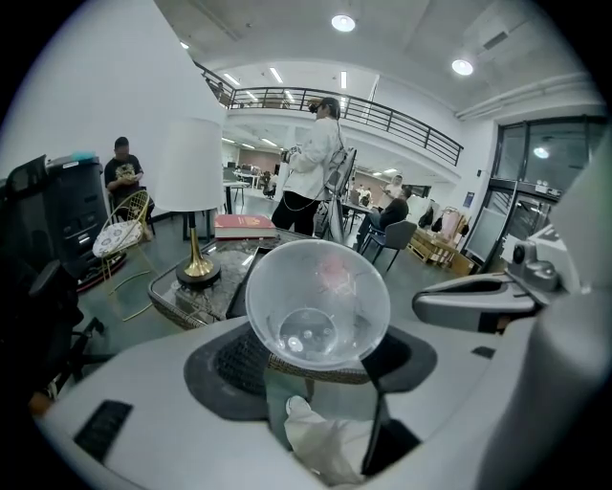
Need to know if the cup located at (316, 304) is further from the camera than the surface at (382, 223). no
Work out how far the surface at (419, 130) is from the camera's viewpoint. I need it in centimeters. It's 294.8 cm away.
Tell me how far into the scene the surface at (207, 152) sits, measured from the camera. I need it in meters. It's about 0.209 m away.
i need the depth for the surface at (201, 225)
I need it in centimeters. The camera is 190.7 cm from the surface at (201, 225).
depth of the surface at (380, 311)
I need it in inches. About 2.5 in from the camera.
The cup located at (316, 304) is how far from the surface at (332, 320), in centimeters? Estimated: 1.4 cm.
